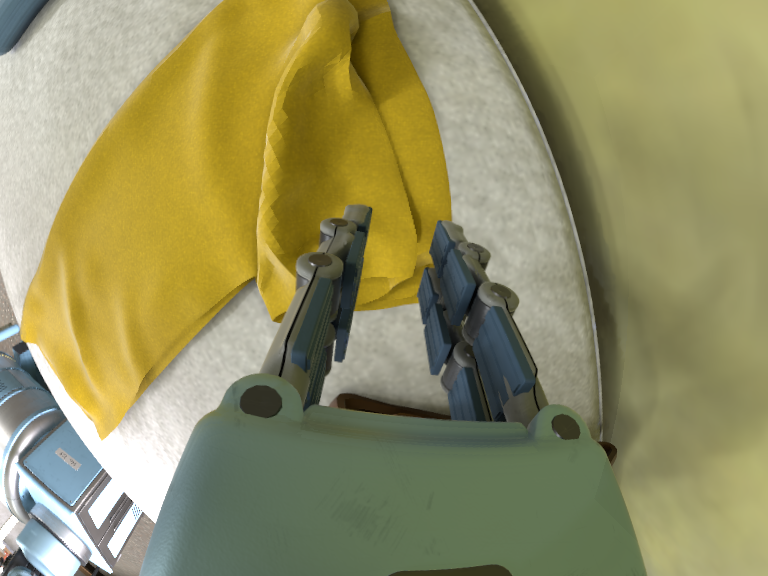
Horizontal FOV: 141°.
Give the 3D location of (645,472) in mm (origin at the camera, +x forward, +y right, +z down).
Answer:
(358, 485, 342)

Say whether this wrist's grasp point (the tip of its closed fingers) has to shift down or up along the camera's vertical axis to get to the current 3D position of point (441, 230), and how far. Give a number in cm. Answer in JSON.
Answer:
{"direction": "up", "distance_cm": 2.0}

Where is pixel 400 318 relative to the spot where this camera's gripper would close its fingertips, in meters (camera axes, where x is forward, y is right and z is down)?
(0.137, 0.009, 0.035)

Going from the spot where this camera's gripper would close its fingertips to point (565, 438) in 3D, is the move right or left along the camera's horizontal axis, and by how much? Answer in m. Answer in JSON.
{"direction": "right", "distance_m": 0.031}

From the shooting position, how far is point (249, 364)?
0.30 meters

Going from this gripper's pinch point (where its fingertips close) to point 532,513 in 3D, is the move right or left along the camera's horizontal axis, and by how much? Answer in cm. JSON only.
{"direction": "right", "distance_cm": 1.7}

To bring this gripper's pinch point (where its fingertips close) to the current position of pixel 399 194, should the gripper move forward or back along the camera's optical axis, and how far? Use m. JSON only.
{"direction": "forward", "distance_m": 0.103}

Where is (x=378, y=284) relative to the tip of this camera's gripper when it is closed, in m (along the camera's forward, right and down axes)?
(0.122, -0.011, 0.004)

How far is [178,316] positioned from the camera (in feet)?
0.89

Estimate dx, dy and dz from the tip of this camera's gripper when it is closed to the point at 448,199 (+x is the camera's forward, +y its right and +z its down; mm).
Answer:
(112, 50, -70)

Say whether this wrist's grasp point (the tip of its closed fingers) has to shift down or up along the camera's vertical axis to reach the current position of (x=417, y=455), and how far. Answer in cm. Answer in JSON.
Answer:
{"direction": "down", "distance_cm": 3.4}

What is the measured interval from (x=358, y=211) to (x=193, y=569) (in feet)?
0.45

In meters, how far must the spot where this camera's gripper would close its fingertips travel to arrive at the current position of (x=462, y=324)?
0.04

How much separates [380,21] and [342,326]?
0.27 meters

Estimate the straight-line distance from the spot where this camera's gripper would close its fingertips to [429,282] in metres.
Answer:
0.02

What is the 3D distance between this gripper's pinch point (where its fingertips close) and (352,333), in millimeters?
152

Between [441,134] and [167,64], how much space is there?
28.4 cm

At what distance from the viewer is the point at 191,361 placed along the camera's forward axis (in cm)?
29.3

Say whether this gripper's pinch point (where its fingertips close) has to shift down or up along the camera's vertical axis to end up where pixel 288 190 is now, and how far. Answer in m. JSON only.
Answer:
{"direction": "up", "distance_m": 0.067}

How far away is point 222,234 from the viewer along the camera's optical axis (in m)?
0.25
